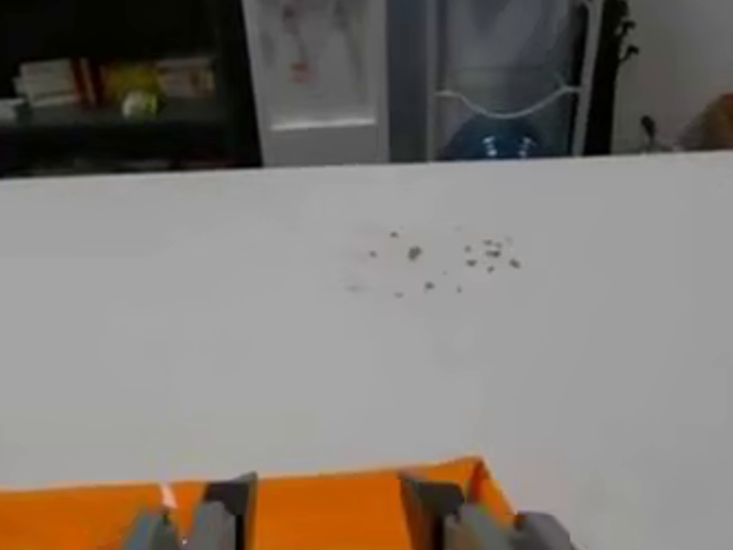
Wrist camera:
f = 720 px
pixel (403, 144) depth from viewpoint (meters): 2.09
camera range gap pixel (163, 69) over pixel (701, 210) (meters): 1.31
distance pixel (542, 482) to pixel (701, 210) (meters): 0.30
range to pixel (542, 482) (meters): 0.34
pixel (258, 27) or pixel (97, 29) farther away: pixel (97, 29)
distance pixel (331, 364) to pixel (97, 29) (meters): 1.80
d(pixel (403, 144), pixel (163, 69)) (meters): 0.69
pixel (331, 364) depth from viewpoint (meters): 0.42
